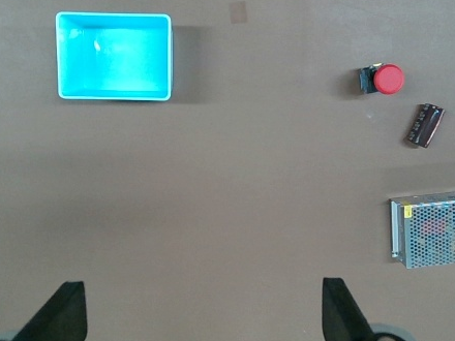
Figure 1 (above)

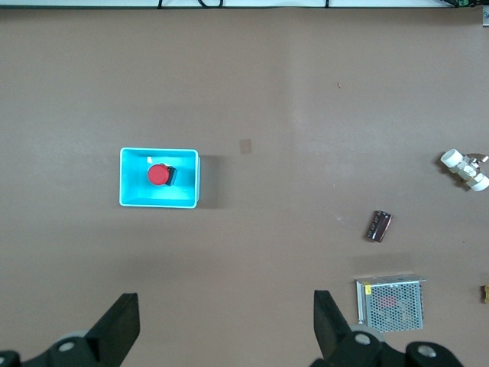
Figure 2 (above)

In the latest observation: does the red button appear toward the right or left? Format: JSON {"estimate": "left"}
